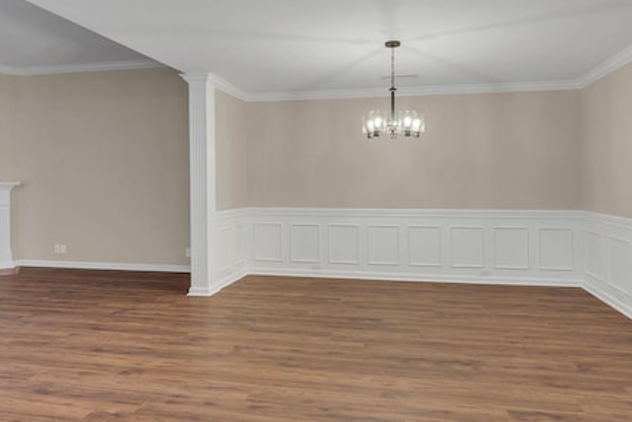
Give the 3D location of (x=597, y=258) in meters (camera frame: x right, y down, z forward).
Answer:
(3.31, 0.56, 5.00)

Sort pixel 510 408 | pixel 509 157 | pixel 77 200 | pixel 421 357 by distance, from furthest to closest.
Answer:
pixel 77 200 → pixel 509 157 → pixel 421 357 → pixel 510 408

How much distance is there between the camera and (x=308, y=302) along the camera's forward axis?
5.01 m

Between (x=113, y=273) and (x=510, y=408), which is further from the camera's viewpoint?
(x=113, y=273)

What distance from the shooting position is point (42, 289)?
5.68 metres

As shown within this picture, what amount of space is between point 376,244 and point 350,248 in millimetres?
376

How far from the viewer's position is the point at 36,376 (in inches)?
127

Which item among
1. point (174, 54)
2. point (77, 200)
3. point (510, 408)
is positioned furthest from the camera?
point (77, 200)

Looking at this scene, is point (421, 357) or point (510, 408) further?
point (421, 357)

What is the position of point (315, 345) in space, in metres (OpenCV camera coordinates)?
(0.00, 1.10, 3.70)

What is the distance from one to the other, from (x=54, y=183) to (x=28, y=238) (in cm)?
94

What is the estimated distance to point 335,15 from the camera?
10.8 ft

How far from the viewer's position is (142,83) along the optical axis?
6.43 m

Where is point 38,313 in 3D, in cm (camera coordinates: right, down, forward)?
(-281, 103, 469)

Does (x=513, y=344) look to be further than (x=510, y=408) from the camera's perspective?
Yes

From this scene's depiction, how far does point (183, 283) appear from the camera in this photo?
5.93 meters

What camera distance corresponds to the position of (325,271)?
630 cm

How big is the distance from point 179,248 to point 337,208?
236 centimetres

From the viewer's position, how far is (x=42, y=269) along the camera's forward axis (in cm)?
676

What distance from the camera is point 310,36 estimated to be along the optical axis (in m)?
3.82

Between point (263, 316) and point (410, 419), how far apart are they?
2.23 metres

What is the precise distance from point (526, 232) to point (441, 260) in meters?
1.16

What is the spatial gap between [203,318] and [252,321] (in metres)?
0.51
